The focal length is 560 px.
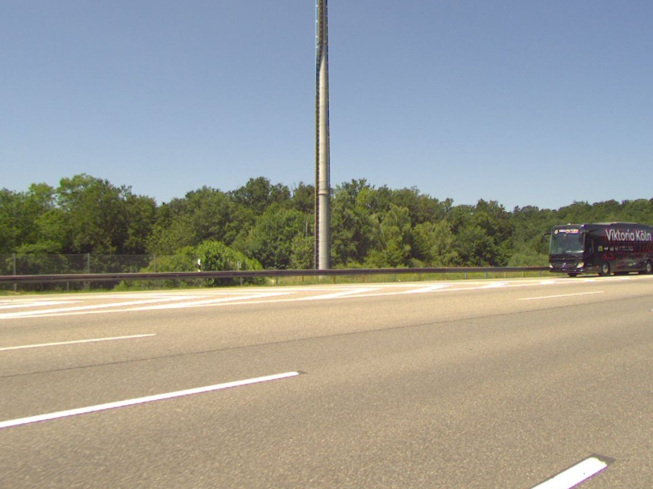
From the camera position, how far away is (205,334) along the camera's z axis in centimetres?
942

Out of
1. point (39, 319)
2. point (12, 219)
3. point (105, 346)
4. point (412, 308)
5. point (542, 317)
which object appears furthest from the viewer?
point (12, 219)

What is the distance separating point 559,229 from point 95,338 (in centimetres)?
3486

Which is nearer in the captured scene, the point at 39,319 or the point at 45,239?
the point at 39,319

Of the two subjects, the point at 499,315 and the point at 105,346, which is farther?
the point at 499,315

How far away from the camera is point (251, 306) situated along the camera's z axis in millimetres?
14061

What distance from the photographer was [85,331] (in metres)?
9.63

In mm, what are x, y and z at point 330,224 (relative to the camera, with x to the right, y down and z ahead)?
(448, -2268, 67125)

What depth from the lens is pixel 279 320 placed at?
1135cm

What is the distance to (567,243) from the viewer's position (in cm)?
3857

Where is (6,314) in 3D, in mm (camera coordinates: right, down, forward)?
(-6867, 1448, 11834)

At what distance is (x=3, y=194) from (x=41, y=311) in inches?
2700

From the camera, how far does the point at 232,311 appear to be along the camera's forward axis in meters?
12.8

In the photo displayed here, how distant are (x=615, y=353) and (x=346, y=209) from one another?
210ft

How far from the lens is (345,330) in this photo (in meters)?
10.1

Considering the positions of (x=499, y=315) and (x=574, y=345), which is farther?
(x=499, y=315)

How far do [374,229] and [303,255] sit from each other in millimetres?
15744

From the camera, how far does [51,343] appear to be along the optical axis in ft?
27.6

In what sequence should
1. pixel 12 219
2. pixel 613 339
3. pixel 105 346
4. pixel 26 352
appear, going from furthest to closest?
pixel 12 219 > pixel 613 339 > pixel 105 346 > pixel 26 352

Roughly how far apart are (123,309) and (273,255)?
51.7m

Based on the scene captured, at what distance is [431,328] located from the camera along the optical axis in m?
10.5

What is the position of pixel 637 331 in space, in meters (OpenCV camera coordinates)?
(5.75, 1.54, 10.63)

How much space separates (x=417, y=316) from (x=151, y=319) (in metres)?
5.66
